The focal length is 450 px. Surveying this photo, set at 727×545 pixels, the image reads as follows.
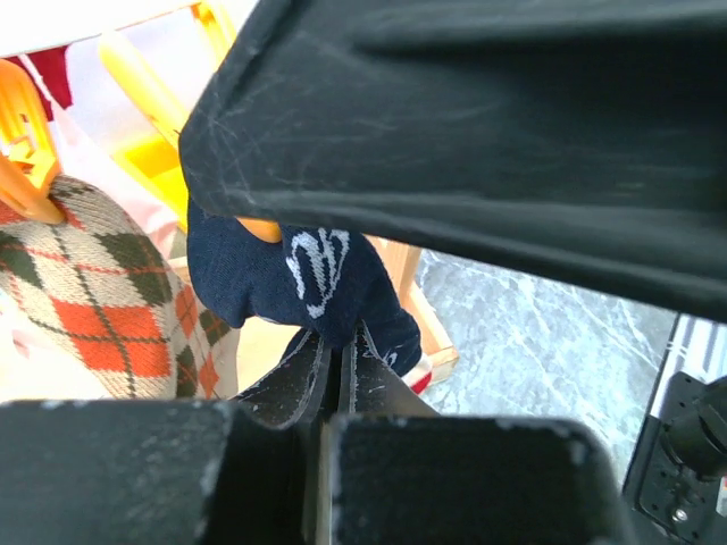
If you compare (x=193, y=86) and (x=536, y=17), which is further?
(x=193, y=86)

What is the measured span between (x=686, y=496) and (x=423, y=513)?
59.4 cm

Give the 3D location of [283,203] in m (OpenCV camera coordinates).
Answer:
(-0.011, -0.010, 0.064)

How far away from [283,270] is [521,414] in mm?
497

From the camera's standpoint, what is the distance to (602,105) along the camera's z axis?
46 millimetres

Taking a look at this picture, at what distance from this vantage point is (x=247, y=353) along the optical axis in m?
0.518

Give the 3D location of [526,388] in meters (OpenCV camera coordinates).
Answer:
(0.198, 0.136, 0.532)

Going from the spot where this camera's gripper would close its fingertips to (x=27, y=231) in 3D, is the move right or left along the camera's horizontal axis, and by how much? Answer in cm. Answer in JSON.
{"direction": "left", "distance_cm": 11.4}

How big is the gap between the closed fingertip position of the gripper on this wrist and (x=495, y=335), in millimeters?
467

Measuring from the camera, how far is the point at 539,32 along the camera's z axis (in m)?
0.044

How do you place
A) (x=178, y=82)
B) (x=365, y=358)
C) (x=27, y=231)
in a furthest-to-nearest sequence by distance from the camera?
(x=178, y=82) > (x=27, y=231) > (x=365, y=358)

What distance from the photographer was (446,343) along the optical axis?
0.498 meters

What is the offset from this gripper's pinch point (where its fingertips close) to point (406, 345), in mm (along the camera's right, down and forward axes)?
(22, 8, 15)

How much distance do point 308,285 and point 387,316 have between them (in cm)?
4.2

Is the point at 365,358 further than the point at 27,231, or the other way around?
the point at 27,231

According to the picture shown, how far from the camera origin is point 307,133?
5.9cm

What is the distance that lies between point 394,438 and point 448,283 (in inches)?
23.74

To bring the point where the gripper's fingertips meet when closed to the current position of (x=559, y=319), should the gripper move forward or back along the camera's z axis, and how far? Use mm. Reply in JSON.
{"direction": "forward", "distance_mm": 454}

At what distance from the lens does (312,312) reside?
0.112 meters

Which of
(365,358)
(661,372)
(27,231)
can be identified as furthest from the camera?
(661,372)

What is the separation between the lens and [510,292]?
625 millimetres

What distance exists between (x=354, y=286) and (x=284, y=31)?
7.6cm

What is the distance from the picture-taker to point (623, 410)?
0.527 meters

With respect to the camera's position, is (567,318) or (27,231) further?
(567,318)

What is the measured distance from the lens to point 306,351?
0.365ft

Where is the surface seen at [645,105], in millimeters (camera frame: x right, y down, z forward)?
(29, -17, 44)
